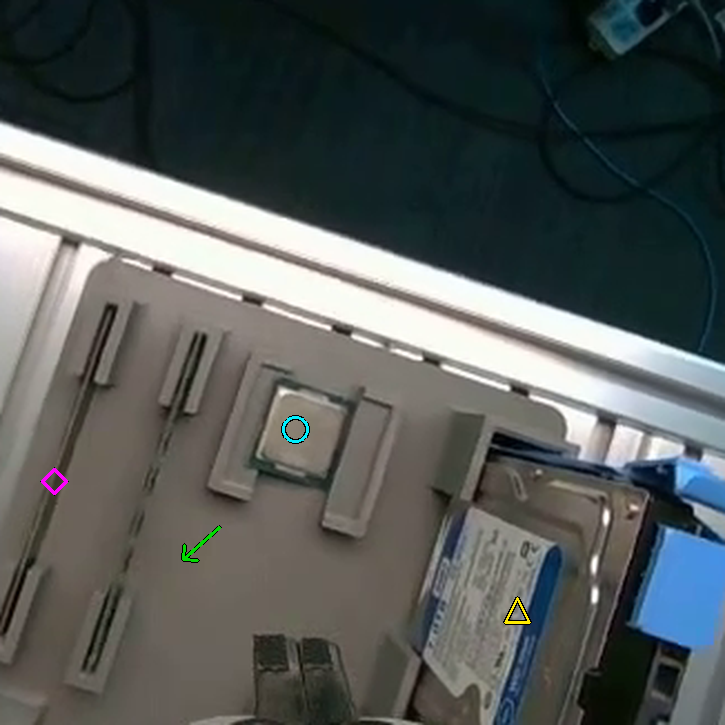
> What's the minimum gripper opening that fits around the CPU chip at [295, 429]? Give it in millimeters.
about 33 millimetres
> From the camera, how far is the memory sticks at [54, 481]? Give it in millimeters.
about 346 millimetres
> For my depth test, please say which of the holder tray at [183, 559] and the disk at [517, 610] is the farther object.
the holder tray
